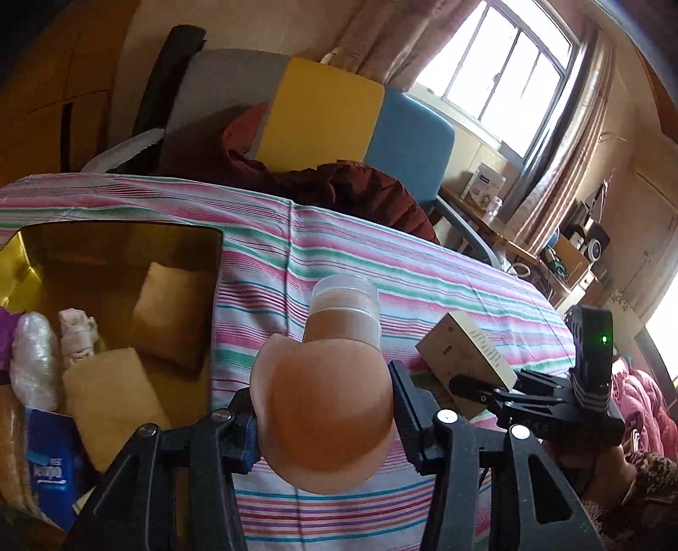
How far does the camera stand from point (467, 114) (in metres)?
1.054

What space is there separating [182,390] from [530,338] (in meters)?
0.566

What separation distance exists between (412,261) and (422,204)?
0.716 meters

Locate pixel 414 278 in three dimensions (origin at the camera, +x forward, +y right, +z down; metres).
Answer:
(0.379, 0.122, -0.026)

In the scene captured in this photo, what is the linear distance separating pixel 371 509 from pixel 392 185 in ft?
2.090

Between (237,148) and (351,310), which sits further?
(237,148)

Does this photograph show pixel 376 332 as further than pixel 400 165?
No

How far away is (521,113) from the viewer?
103.3cm

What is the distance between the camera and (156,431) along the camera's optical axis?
0.204ft

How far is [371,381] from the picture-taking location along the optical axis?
3.64 inches

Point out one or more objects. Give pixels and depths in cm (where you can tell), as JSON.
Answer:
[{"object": "brown jacket", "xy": [360, 191], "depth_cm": 59.6}, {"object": "blue packet", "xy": [51, 462]}, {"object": "open gold-lined box", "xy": [127, 237], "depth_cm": 18.4}, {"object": "peach-coloured bottle", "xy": [326, 407], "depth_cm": 8.3}]

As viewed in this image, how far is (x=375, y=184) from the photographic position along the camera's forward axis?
0.591m

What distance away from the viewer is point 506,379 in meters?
0.188

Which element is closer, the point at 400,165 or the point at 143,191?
the point at 143,191

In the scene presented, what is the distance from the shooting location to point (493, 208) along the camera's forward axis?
1324mm

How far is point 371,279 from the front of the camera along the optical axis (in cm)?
33.0

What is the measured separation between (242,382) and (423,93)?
1.464 metres

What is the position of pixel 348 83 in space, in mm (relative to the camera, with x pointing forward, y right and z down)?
(708, 55, -766)
